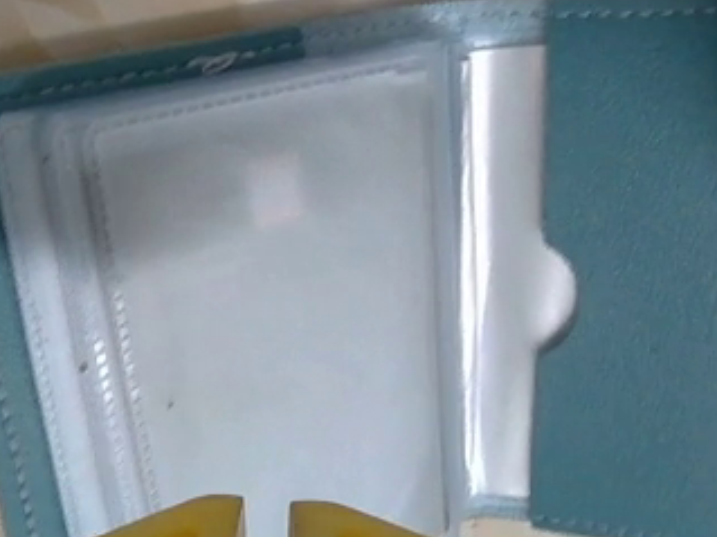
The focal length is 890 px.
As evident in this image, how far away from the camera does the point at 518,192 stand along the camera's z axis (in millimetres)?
155

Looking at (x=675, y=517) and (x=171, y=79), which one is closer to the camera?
(x=171, y=79)

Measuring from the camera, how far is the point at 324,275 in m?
0.14

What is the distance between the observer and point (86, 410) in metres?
0.13

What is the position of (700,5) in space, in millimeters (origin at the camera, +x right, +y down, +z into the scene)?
(49, -38, 131)

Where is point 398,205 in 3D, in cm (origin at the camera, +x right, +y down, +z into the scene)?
(0.6, -1.0, 14.0)

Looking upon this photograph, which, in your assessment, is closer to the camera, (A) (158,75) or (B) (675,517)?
(A) (158,75)

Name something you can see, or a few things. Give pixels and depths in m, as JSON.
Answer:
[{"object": "card holder", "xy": [682, 349], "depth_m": 0.153}]

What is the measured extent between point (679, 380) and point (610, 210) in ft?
0.11

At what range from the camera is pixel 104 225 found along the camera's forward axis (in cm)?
12.1

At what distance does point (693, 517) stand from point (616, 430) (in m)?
0.02

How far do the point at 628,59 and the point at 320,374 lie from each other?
68mm

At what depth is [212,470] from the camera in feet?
0.47

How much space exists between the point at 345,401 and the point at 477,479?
40mm

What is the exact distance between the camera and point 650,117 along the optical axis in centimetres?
13.9

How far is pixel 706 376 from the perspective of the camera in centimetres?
15.5

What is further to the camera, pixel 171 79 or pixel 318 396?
pixel 318 396

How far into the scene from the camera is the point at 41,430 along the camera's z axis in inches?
5.12
